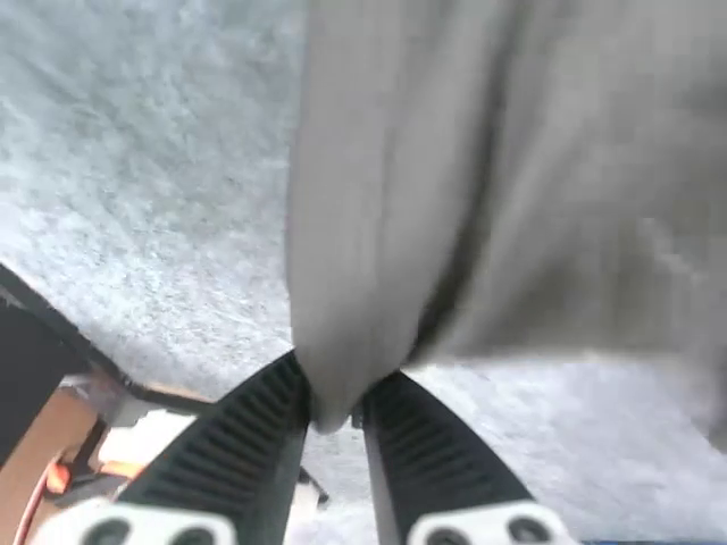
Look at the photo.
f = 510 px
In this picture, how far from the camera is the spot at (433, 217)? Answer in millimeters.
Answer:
130
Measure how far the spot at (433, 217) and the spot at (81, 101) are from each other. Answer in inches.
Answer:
3.6
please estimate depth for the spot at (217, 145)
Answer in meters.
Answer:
0.130
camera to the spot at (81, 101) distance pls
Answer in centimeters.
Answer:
12.6
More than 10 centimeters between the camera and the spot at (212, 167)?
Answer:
Yes
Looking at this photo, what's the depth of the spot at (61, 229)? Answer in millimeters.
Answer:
162
